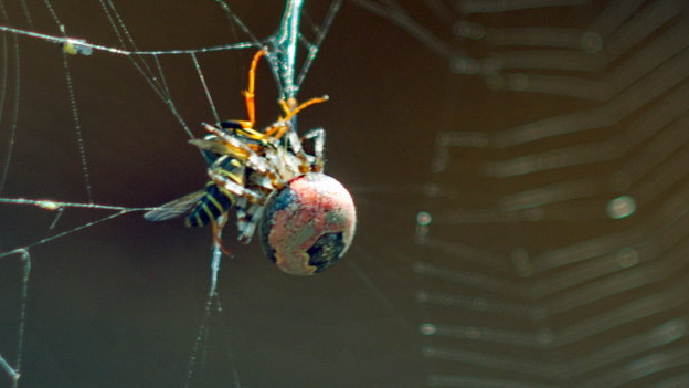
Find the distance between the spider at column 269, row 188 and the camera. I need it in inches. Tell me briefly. From the viewpoint of this photo, the spider at column 269, row 188 is 4.4 inches away.
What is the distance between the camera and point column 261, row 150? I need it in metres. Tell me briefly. Relative to the camera, point column 261, row 150 sits at a depth of 0.112 metres.
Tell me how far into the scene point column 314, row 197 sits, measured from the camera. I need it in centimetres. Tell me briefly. From where the picture was taken, point column 314, row 197 is about 10.6 centimetres away.
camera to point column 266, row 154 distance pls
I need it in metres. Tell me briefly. Point column 266, row 154 has a depth from the camera of 0.112 metres.
